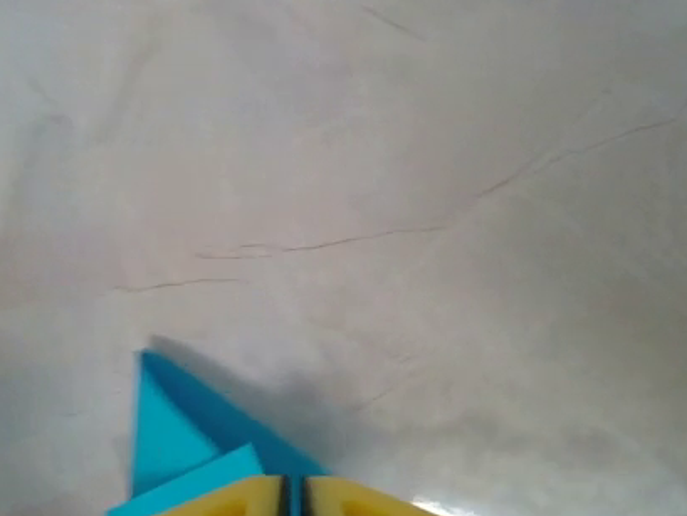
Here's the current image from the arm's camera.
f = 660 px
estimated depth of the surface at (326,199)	14 cm.
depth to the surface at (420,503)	14 cm.
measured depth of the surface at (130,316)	19 cm.
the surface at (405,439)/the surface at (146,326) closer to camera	The surface at (405,439).
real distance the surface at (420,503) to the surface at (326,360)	4 cm.
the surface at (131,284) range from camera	19 cm.
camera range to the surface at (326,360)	15 cm.
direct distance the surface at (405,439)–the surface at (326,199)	5 cm.
